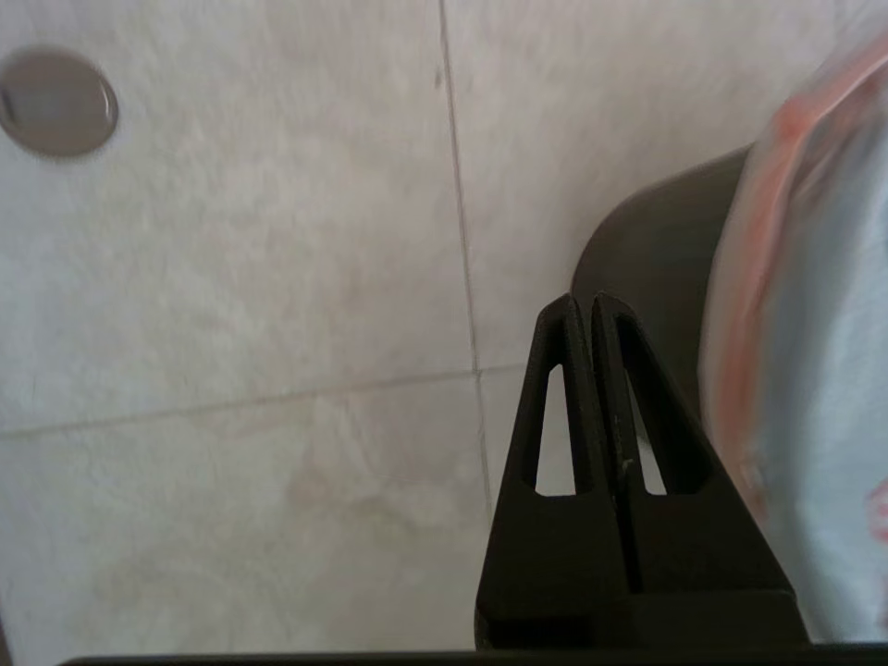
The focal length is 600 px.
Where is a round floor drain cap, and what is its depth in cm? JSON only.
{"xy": [54, 101], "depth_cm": 34.0}
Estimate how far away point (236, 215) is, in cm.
37.2
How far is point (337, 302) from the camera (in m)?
0.395
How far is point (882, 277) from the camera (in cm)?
15.1
